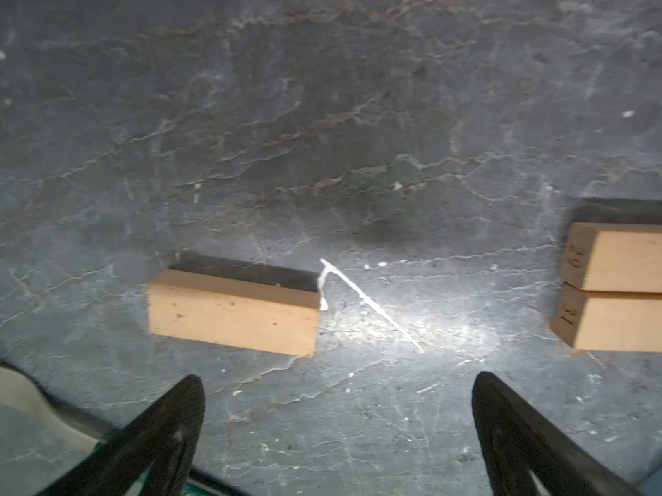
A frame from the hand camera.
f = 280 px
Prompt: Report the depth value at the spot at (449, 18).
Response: 0.10 meters.

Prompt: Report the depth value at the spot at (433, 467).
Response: 0.17 meters.

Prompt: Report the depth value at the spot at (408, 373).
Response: 0.15 meters.

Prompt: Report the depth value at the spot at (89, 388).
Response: 0.16 meters.

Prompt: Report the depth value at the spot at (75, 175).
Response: 0.12 meters.

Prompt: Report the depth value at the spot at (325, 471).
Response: 0.17 meters.

